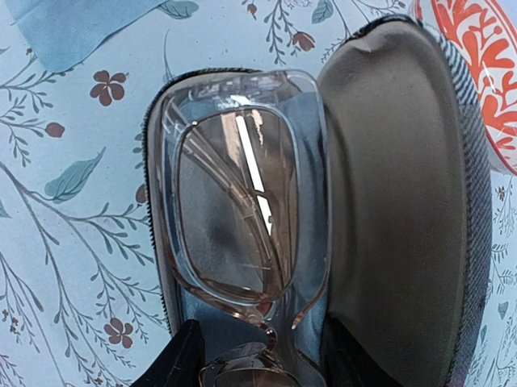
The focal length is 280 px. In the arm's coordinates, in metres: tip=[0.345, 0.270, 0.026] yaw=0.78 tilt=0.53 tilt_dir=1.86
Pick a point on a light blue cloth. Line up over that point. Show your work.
Light blue cloth: at (63, 30)
Spot straight below the gripper: (263, 332)
Error right in the picture ≈ -0.088 m
Error up in the picture ≈ 0.130 m
Picture right, in the arm's axes = (cos(yaw), sin(yaw)) = (cos(0.78), sin(0.78)) = (0.711, 0.703)
Picture up, in the arm's axes = (-sin(yaw), cos(yaw)) = (-0.703, 0.711)
Move = error right × picture right + error up × picture up = -0.088 × (0.711, 0.703) + 0.130 × (-0.703, 0.711) = (-0.154, 0.031) m
Goal = tip + move = (0.345, 0.270) + (-0.154, 0.031) = (0.191, 0.301) m
Length of the move = √((-0.154)² + 0.031²) = 0.157 m
Lined up to begin with (within 0.02 m)? 0.157 ≥ 0.02, so no
